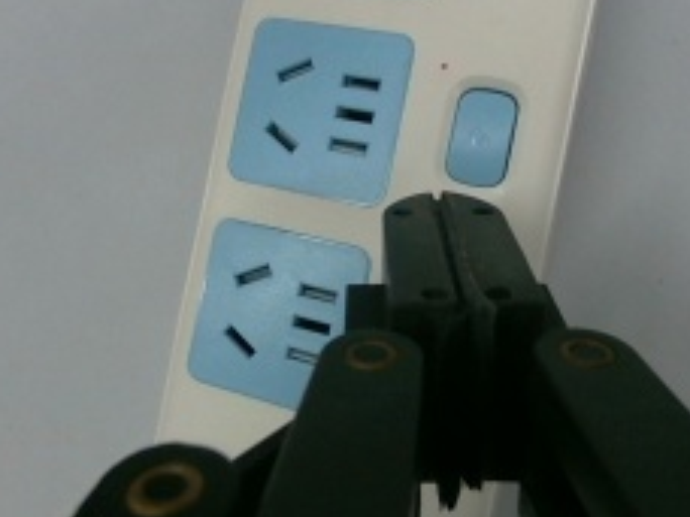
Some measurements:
The overall length of the blue switch seen at column 485, row 125 works out to 1.8 centimetres.
The true width of the blue switch seen at column 485, row 125 is 1.1 centimetres.
The estimated depth of the power strip from the camera is 12.7 centimetres.
